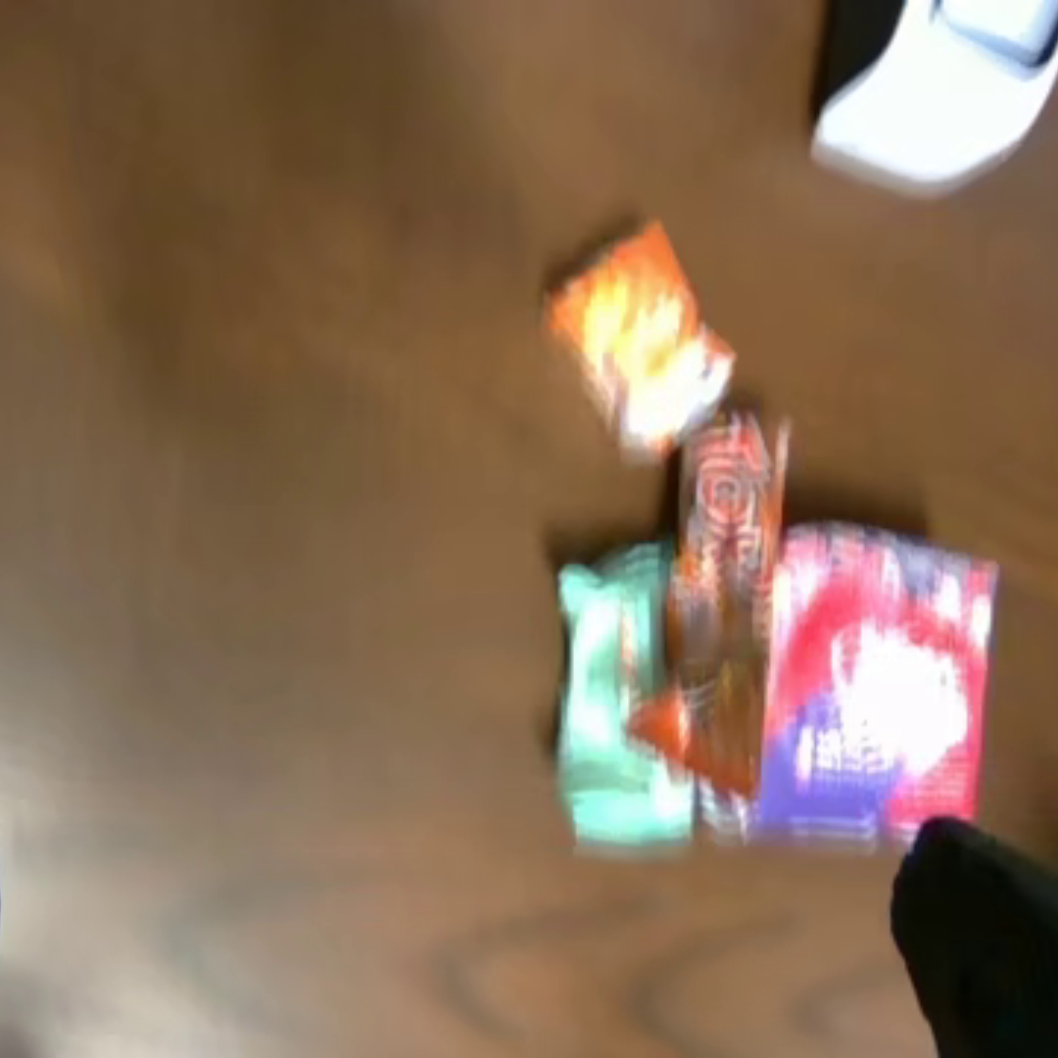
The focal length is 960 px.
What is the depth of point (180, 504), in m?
0.36
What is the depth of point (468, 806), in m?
0.40
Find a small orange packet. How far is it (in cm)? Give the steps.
Location: (624, 312)
Opposite edges: (595, 258), (696, 424)
Span in pixels = √((696 − 595)² + (424 − 258)²) = 194 px
Actual span ≈ 7.9 cm
Distance = focal length × actual span ÷ span in pixels = 960 × 7.9 ÷ 194 = 39.1 cm
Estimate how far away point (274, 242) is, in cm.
36.9
